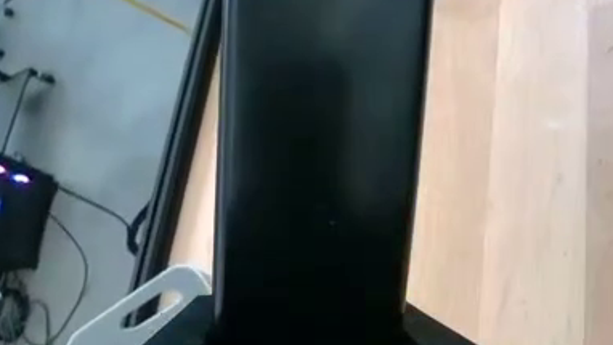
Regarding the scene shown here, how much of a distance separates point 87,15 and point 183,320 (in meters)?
2.923

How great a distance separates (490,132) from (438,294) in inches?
3.93

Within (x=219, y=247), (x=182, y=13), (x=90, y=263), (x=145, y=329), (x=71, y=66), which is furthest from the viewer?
(x=71, y=66)

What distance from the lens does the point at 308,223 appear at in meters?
0.081

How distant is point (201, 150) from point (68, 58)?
2.463 meters

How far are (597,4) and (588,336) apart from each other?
0.184 m

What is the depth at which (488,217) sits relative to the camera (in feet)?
0.981

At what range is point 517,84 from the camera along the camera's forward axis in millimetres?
324

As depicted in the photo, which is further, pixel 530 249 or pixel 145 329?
pixel 145 329

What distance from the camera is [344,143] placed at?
81 millimetres

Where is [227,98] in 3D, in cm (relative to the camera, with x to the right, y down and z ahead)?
(-1.2, -1.1, 8.0)

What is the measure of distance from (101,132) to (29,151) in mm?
633

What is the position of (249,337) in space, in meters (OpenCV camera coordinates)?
(-0.009, 0.027, 0.081)

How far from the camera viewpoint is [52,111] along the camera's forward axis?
2.449 metres

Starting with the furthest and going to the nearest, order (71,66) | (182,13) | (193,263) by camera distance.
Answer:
1. (71,66)
2. (182,13)
3. (193,263)

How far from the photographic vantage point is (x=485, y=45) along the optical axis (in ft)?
1.143

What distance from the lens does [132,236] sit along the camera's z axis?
1.674 m

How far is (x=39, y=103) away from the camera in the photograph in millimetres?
2579

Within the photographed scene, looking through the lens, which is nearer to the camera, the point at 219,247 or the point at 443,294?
the point at 219,247

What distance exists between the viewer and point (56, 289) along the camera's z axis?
1.825 metres

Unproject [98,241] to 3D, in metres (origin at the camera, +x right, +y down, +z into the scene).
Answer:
(-0.754, 0.248, 1.794)

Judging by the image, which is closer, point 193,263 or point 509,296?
point 509,296

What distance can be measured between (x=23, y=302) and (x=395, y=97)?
2.211 metres
